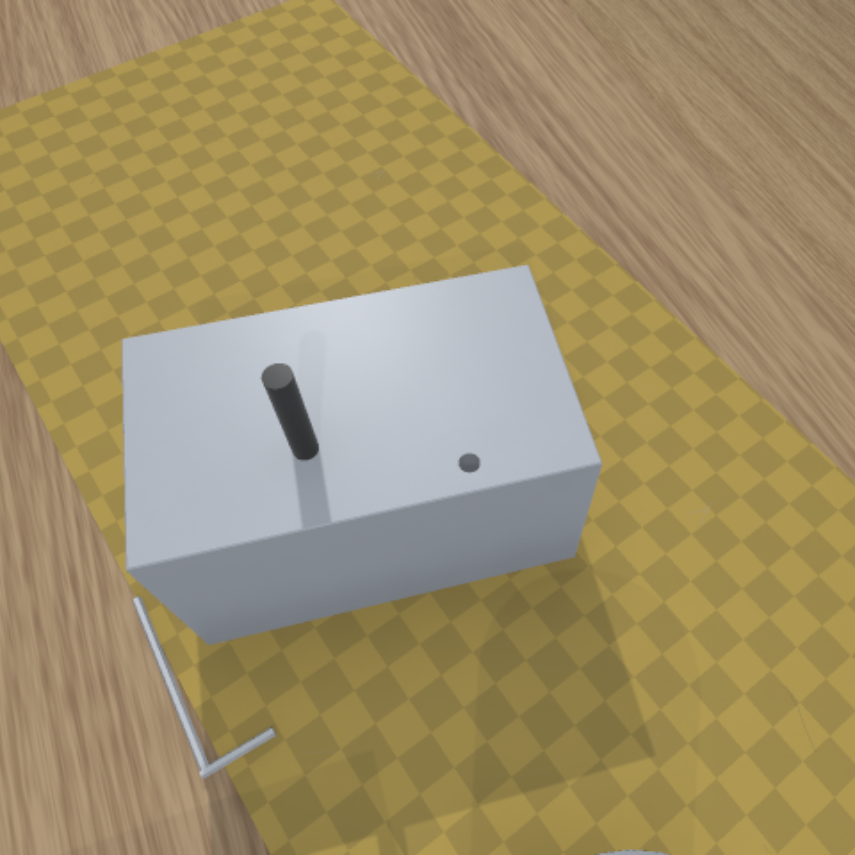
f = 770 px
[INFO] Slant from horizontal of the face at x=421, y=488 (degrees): 0 degrees
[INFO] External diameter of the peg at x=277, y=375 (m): 0.008 meters
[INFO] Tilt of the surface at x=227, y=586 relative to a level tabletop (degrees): 90 degrees
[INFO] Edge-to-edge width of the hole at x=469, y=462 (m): 0.007 meters
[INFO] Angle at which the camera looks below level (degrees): 59 degrees
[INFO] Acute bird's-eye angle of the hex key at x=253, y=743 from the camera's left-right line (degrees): 61 degrees
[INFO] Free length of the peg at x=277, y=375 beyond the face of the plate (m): 0.039 meters
